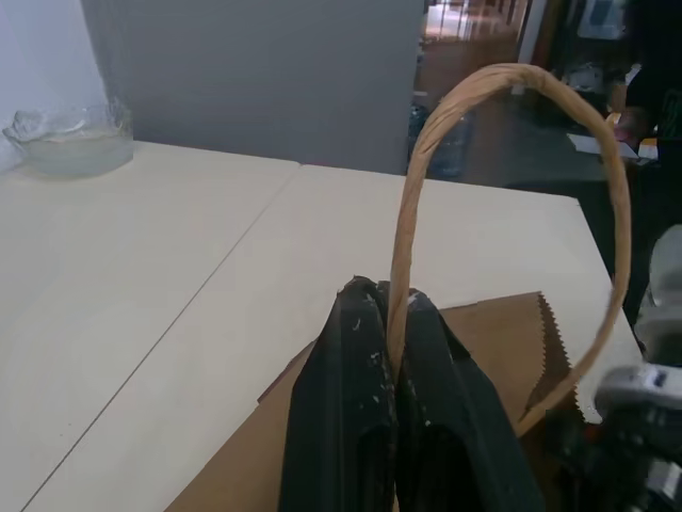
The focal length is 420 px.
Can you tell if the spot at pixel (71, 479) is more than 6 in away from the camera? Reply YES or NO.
YES
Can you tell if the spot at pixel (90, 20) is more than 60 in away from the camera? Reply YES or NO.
NO
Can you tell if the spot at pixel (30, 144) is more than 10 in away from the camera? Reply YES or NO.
YES
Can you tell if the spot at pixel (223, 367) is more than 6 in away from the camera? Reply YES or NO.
YES
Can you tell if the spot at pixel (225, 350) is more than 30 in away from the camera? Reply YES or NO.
NO
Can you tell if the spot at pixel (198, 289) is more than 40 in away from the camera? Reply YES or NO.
NO
